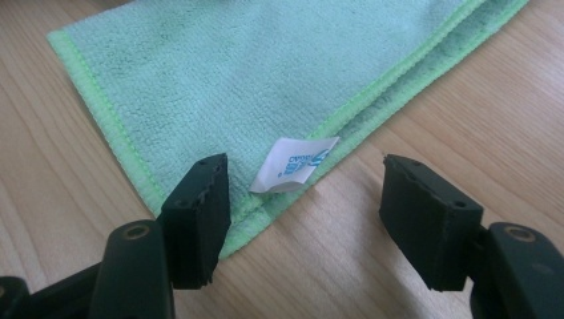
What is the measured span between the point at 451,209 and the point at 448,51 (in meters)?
0.10

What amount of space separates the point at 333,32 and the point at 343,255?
98 mm

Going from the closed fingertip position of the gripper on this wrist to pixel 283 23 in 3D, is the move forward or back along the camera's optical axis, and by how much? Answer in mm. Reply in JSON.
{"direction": "forward", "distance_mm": 20}

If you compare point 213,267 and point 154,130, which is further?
point 154,130

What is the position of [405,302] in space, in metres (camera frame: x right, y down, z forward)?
(0.041, 0.047, 0.094)

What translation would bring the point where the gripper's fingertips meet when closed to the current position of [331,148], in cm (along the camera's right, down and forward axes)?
(1.1, -1.3, 0.3)

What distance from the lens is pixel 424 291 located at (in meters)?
0.10

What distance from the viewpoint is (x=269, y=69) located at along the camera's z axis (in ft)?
0.39

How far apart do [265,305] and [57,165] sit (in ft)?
0.33

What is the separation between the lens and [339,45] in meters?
0.13

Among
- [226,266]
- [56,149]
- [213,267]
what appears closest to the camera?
[213,267]

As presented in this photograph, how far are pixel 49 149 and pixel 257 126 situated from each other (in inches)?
3.56

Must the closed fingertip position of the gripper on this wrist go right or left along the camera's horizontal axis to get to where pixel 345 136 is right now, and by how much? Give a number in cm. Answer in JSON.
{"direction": "right", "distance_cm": 1.7}

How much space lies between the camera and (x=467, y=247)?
64 millimetres

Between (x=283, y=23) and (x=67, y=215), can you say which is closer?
(x=67, y=215)

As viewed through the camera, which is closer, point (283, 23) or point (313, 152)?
point (313, 152)

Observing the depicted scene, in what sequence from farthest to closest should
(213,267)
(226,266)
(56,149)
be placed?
(56,149) > (226,266) > (213,267)

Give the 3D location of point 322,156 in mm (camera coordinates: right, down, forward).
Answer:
(16, -2, 110)

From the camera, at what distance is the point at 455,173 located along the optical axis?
4.43 inches

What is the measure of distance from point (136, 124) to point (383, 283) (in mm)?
104

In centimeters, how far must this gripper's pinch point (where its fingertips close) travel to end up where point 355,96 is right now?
4.4

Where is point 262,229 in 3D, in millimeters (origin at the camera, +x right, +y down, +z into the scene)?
(-7, 25, 105)

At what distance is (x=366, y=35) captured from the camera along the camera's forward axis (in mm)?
137

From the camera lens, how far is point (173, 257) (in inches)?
2.63

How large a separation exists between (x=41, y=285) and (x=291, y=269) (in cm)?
8.6

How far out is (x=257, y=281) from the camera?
0.321 feet

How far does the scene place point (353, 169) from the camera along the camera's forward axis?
0.374 feet
